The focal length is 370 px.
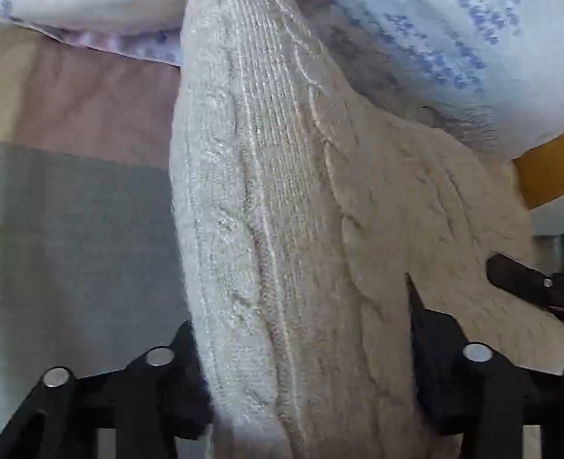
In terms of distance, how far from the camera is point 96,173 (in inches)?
5.96

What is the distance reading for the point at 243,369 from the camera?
0.251ft

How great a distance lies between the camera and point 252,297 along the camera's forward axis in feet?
0.261

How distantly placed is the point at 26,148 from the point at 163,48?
0.105 meters

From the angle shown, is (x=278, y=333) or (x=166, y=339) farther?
(x=166, y=339)

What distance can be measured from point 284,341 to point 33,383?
0.105 m

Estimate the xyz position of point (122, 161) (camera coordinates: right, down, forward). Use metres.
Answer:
(-0.077, -0.031, 0.161)

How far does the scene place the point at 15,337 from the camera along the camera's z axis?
0.107 m

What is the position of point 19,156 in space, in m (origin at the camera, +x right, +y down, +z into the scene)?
(-0.116, -0.029, 0.128)

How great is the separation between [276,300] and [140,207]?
10.7 cm

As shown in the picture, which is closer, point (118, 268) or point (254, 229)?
point (254, 229)

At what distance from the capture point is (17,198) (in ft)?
0.405

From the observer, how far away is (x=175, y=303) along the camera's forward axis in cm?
15.6

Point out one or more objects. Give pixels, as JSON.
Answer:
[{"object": "cream cable-knit garment", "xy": [298, 222]}]

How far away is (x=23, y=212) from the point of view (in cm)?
12.4

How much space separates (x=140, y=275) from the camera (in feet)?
0.492

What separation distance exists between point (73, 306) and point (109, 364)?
0.027 metres
